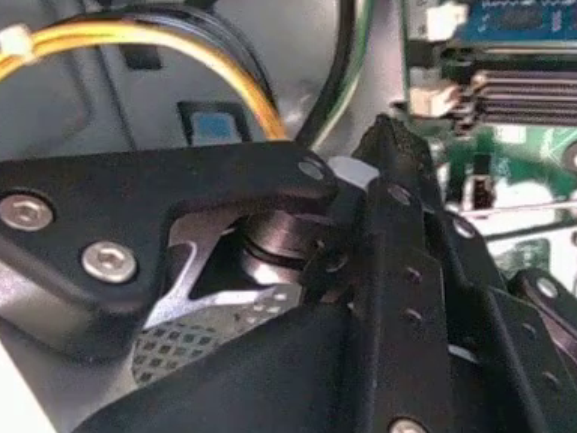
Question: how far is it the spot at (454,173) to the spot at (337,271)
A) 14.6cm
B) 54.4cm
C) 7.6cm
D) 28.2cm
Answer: C

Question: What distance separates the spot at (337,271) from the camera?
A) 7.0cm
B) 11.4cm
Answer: B

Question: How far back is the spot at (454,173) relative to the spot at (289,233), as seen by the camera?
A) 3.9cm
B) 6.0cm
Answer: B

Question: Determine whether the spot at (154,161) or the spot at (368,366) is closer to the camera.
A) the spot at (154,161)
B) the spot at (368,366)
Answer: B

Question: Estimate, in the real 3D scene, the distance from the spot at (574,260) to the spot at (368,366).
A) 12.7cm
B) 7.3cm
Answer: A

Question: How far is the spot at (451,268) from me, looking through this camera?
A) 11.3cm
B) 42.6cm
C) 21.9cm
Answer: A

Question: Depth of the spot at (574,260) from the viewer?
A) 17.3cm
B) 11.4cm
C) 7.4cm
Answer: A

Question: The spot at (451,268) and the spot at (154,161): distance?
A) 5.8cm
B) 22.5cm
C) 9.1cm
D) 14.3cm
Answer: A

